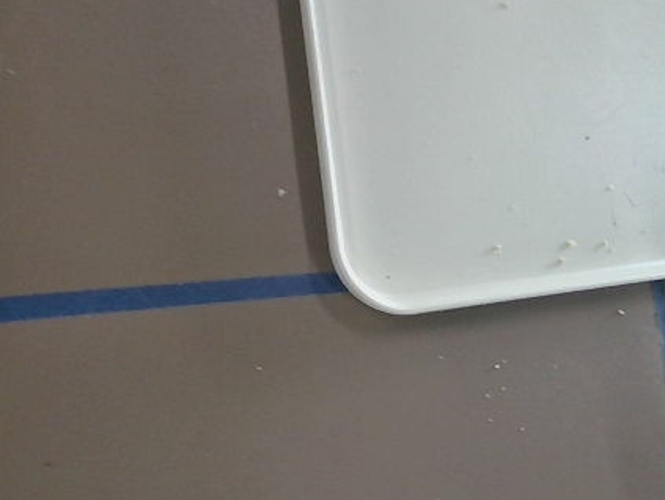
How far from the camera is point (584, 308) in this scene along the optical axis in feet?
1.258

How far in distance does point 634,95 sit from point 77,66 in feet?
0.987

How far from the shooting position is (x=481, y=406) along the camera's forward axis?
1.155 ft

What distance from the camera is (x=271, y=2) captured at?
33.7cm

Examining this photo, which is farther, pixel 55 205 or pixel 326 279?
pixel 326 279

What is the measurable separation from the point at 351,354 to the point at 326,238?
0.054m

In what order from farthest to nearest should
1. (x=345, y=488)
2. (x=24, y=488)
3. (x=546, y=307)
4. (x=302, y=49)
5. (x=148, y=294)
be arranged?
1. (x=546, y=307)
2. (x=302, y=49)
3. (x=345, y=488)
4. (x=148, y=294)
5. (x=24, y=488)

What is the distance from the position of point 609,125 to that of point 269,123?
19.8 cm

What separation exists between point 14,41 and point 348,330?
0.607 ft

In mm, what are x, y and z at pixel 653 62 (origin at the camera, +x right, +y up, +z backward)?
(186, 109, -427)

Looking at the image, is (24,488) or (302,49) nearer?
(24,488)

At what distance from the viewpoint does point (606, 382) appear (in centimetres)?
38.3

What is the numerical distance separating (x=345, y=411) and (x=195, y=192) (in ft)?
0.380

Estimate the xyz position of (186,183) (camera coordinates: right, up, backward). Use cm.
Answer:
(-6.2, 2.8, -31.0)

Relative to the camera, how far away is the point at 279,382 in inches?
12.36

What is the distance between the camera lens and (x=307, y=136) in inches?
13.19

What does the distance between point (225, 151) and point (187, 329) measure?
0.079 metres

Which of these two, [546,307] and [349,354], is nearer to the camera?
[349,354]

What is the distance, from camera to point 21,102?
0.288 meters

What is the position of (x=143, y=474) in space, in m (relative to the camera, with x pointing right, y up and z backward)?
(-0.074, -0.088, -0.287)

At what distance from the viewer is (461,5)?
1.244 feet

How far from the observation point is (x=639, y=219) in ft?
1.329

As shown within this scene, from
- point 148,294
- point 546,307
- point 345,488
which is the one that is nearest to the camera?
point 148,294
